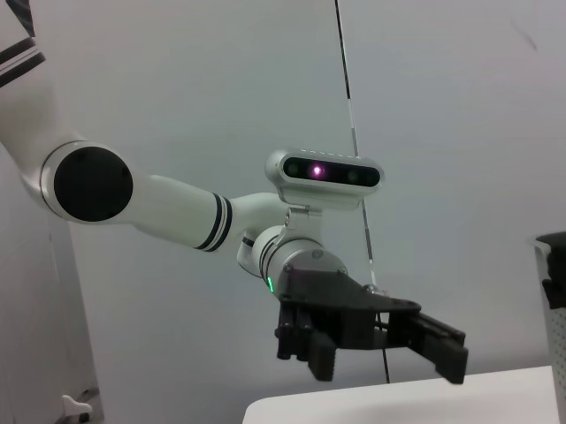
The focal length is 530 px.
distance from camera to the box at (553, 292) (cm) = 43.2
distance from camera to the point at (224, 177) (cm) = 73.8
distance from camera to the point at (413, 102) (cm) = 71.3
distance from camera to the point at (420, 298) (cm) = 73.7
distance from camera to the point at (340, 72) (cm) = 71.4
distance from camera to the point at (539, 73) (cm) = 70.0
